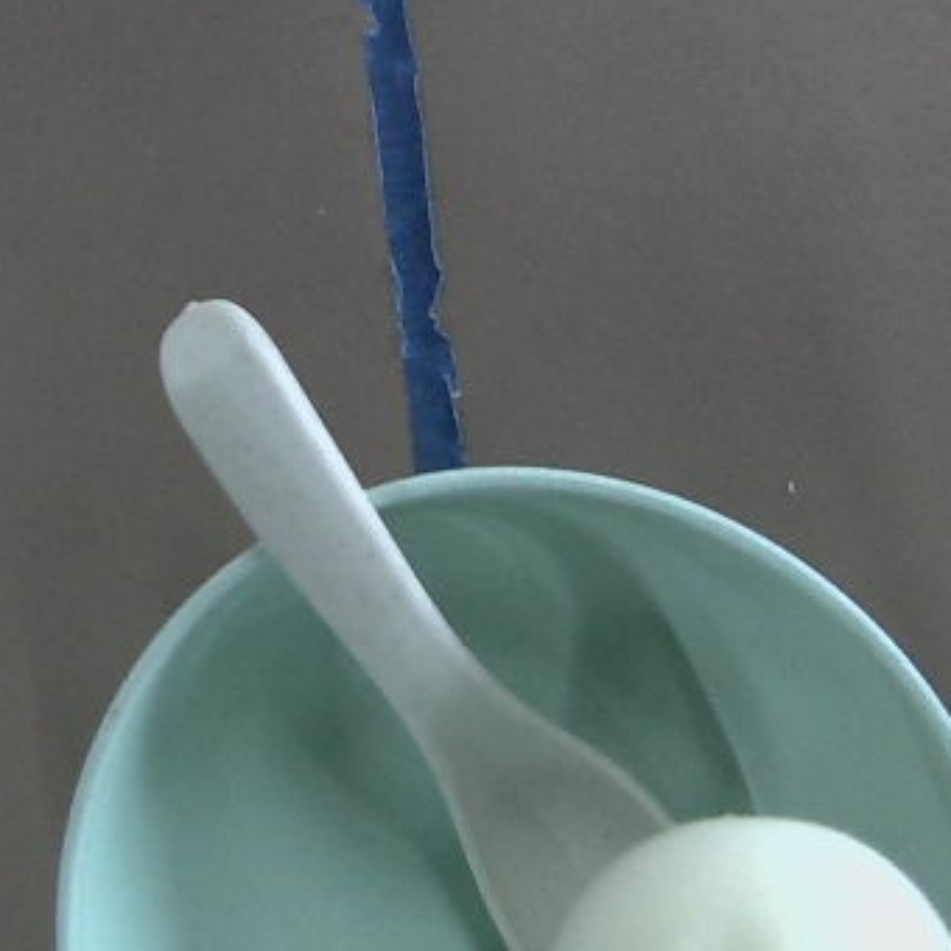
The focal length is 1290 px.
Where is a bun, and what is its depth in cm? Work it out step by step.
Location: (753, 941)
Endpoints: (560, 932), (949, 932)
Size in pixels = 949 - 560 = 389 px
True size: about 5.5 cm
Distance from the camera = focal length * true size / size in pixels = 1290 * 5.5 / 389 = 18.2 cm
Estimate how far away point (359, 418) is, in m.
0.250
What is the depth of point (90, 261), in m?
0.262
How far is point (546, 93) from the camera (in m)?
0.248
